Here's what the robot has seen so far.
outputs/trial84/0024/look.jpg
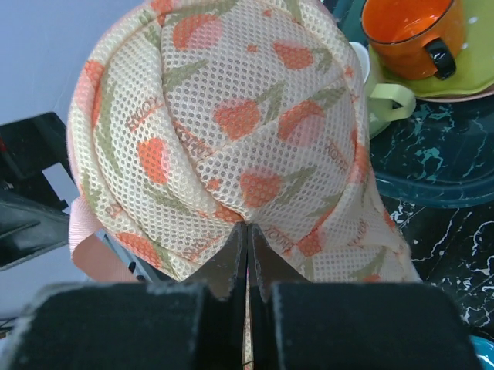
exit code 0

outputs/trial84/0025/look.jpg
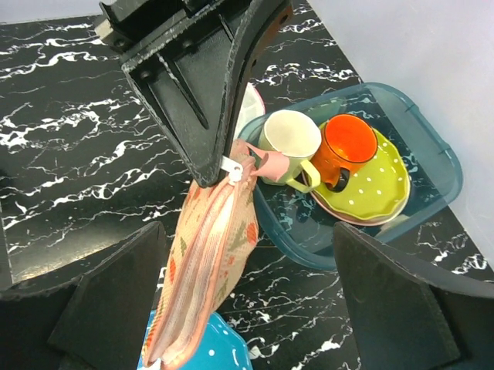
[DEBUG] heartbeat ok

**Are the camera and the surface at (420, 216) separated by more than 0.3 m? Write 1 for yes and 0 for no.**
1

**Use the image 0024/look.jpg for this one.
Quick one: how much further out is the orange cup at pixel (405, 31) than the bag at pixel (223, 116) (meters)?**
0.205 m more distance.

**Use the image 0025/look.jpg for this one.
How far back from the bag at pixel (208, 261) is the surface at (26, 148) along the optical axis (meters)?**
Roughly 0.286 m.

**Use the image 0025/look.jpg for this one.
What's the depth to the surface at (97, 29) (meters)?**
I'd say 0.150 m.

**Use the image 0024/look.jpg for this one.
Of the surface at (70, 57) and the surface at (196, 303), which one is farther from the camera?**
the surface at (70, 57)

